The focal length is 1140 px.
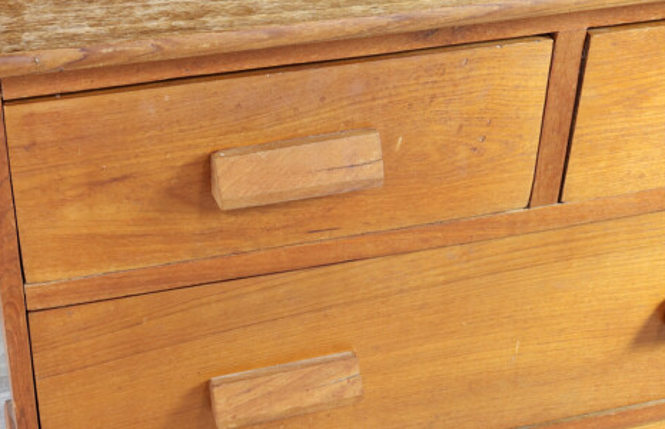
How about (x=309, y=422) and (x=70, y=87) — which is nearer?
(x=70, y=87)

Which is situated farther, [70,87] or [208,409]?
[208,409]

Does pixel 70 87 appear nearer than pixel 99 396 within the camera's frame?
Yes

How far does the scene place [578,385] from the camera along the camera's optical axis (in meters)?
1.07

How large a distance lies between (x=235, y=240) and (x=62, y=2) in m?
0.22

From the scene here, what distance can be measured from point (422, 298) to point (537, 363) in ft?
0.49

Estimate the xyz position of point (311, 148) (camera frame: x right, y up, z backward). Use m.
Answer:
(-0.02, 0.05, -0.83)

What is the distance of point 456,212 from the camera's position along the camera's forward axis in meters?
0.93

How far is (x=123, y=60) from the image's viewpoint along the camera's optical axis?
29.2 inches

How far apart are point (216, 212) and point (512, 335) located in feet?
1.03

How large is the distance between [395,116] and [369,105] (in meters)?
0.02

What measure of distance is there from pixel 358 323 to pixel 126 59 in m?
0.33

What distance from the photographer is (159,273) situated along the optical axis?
0.86m

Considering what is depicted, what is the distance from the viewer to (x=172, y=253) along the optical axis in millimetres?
856

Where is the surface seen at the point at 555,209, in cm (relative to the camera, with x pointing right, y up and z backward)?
(18, 0, -96)

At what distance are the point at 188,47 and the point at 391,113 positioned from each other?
17 cm

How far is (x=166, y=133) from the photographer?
0.80 meters

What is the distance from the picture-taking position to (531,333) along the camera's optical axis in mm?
1022

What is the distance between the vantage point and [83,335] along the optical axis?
2.85 ft

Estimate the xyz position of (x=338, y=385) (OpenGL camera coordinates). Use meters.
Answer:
(0.00, -0.14, -0.96)

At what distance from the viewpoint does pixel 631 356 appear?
1.07 metres
